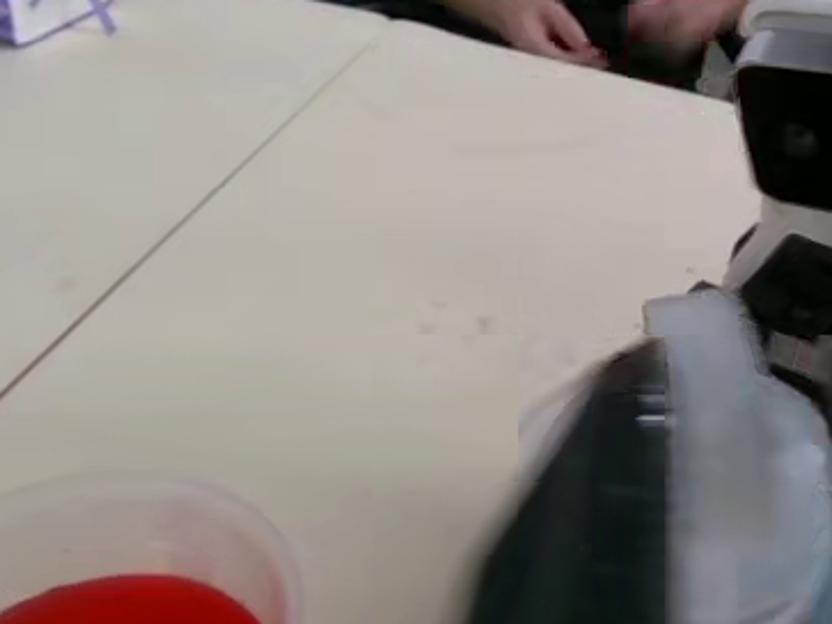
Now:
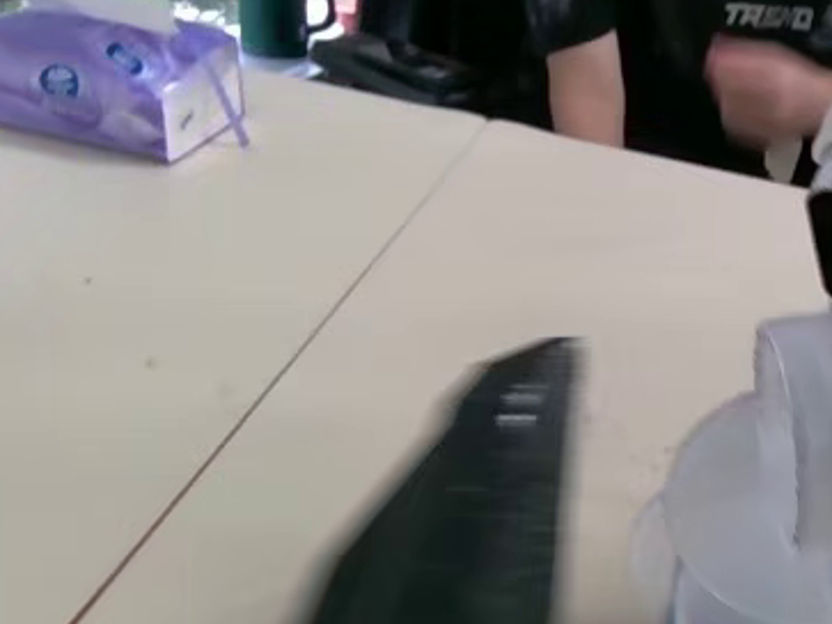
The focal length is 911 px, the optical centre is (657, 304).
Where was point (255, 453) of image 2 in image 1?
[96, 351]
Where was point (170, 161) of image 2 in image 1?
[19, 44]
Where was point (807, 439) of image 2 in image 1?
moved
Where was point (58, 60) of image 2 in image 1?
out of view
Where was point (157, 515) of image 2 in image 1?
out of view
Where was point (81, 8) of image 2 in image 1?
out of view
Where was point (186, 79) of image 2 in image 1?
out of view
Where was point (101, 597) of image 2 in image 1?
out of view
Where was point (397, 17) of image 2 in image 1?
out of view
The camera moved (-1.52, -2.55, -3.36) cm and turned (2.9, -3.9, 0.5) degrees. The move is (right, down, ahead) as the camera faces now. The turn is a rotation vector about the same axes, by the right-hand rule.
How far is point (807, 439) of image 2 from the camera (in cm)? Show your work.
Same point in image 1: it moved, so can't triangulate
Depth ≈ 11.3 cm
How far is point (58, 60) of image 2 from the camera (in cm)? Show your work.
Same point in image 1: out of view, so can't triangulate
Depth ≈ 51.9 cm
